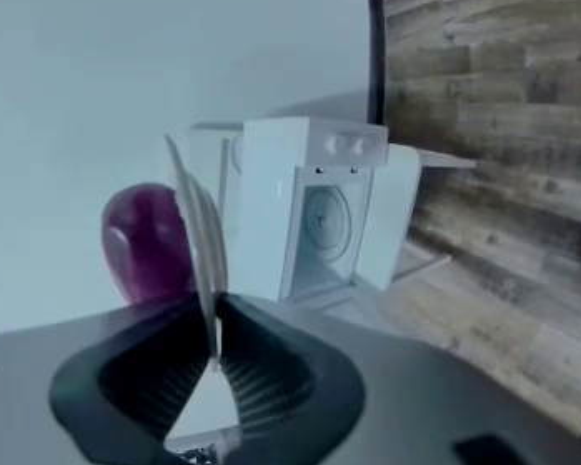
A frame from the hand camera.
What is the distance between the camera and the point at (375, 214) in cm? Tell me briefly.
66.6 cm.

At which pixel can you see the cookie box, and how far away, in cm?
I can't tell, because I don't see any cookie box.

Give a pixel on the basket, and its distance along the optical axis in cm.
I can't find the basket in this picture.

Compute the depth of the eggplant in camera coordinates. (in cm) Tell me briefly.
About 9.8 cm from the camera.

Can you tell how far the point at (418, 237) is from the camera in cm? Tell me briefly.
102.2 cm or so.

